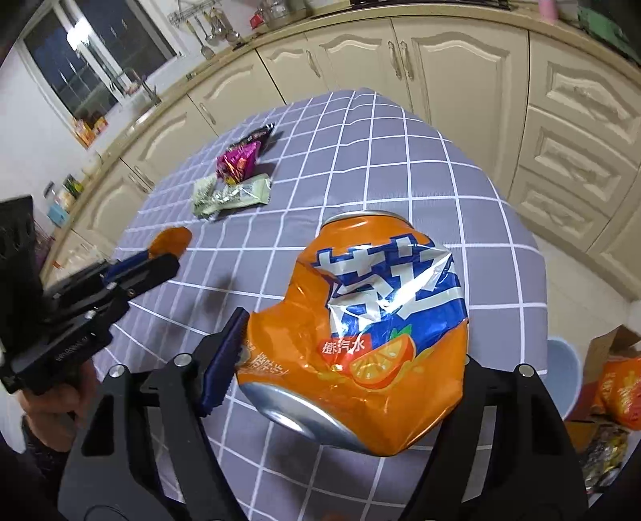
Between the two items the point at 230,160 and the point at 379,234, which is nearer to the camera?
the point at 379,234

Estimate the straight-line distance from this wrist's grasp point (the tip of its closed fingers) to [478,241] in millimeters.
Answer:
102

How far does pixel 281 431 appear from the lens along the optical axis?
0.368 ft

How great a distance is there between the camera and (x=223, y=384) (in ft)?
0.248

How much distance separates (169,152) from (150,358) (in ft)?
3.656

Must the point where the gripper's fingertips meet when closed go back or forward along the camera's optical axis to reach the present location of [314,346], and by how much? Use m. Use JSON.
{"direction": "back", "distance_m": 0.040}

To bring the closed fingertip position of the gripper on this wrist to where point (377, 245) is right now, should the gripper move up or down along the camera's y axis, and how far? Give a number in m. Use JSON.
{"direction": "up", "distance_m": 0.037}

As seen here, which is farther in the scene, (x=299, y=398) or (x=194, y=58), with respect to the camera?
(x=194, y=58)

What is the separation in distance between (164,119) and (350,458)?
1.278 m

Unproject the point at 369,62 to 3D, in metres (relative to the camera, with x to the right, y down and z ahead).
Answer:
(0.164, -0.642, 0.673)

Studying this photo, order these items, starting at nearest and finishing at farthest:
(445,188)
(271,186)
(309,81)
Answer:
1. (445,188)
2. (271,186)
3. (309,81)

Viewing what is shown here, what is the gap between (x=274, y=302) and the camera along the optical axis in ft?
0.531

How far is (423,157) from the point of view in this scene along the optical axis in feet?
0.590

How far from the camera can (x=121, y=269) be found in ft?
0.434

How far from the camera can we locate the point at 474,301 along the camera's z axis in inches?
4.49

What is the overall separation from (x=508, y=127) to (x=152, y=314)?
887mm

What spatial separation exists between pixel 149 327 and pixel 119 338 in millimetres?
77

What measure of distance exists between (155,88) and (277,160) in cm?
151.2

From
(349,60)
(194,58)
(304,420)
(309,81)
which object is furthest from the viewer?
(194,58)

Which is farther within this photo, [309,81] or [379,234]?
[309,81]

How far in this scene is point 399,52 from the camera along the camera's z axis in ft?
1.854

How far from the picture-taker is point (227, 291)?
183 millimetres

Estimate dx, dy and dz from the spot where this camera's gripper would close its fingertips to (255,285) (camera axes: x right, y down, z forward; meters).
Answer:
(-0.050, -0.009, 0.047)

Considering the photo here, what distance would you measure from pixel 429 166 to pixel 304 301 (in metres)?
0.141

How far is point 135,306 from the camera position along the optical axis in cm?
22.5

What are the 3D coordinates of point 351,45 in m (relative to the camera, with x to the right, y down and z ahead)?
(0.099, -0.706, 0.648)

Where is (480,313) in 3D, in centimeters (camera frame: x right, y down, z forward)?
(8.4, 3.5, 10.9)
